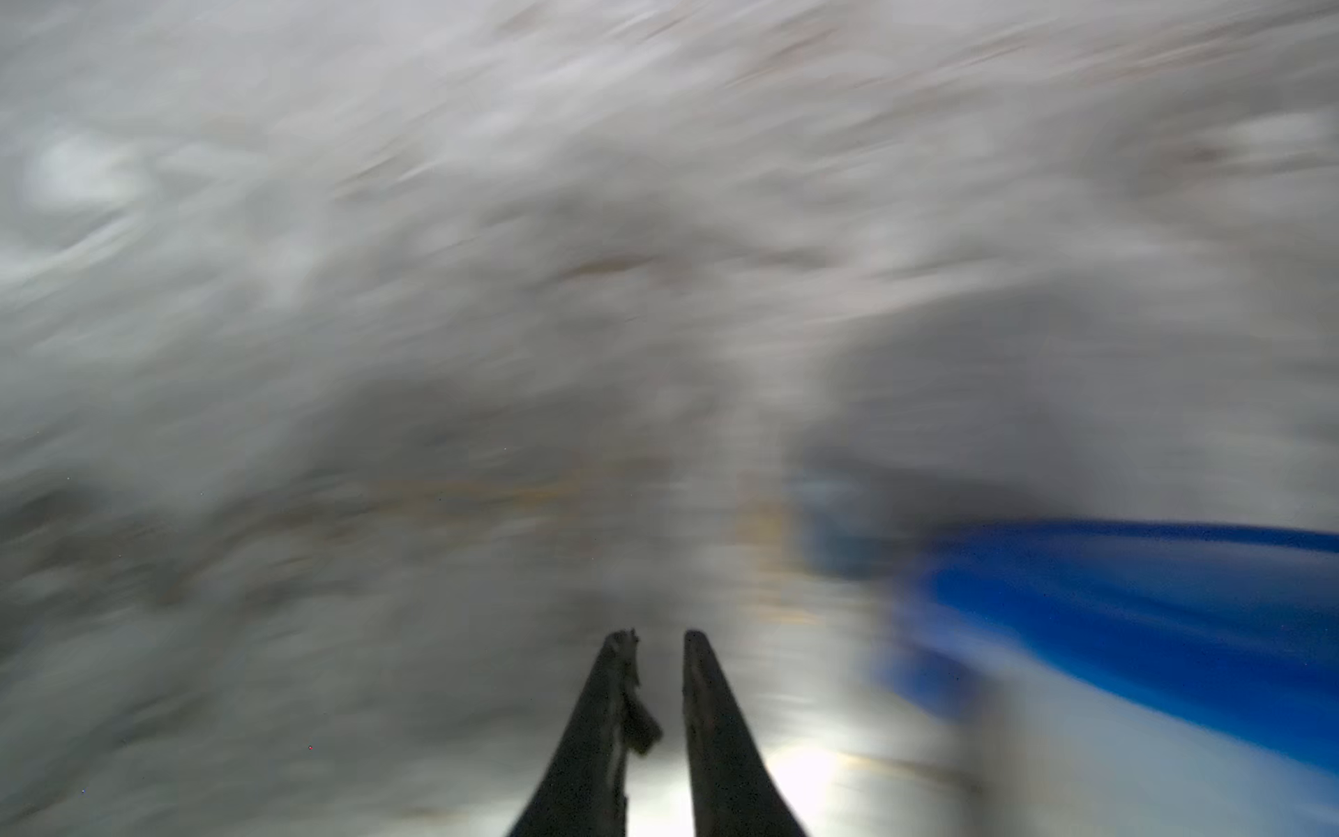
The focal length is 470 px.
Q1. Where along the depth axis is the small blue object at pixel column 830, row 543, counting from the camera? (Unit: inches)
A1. 4.8 in

